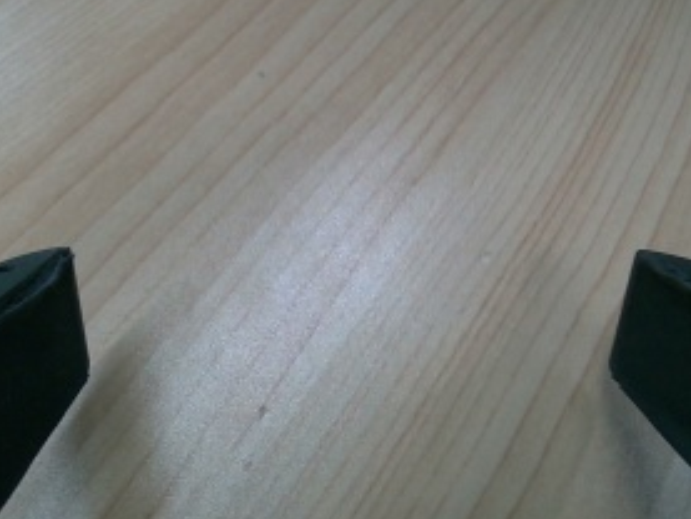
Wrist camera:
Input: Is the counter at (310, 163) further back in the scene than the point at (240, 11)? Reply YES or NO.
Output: NO.
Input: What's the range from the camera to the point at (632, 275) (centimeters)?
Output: 8.8 centimeters.
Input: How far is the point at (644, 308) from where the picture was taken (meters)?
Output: 0.085 meters.
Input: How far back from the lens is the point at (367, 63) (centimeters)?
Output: 14.5 centimeters.
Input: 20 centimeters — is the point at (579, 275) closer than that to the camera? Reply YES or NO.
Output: YES.
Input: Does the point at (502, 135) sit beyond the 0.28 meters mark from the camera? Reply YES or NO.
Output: NO.
